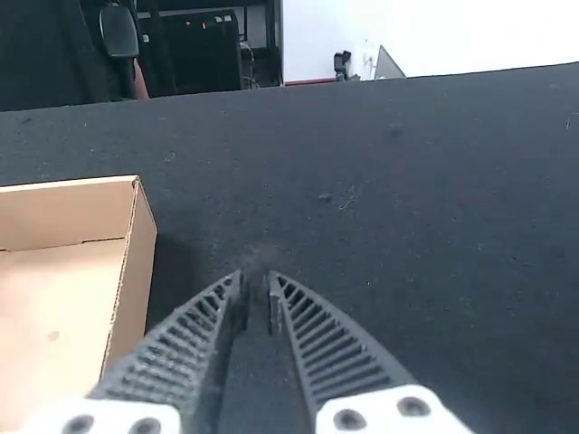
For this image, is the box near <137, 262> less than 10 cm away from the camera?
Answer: No
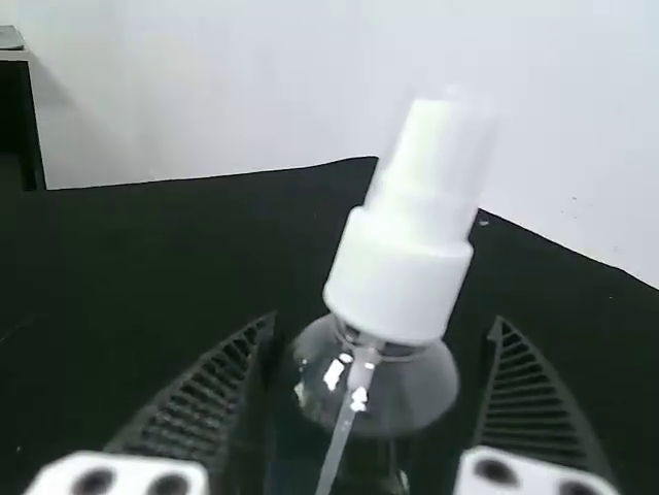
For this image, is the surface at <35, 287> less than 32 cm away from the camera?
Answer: Yes
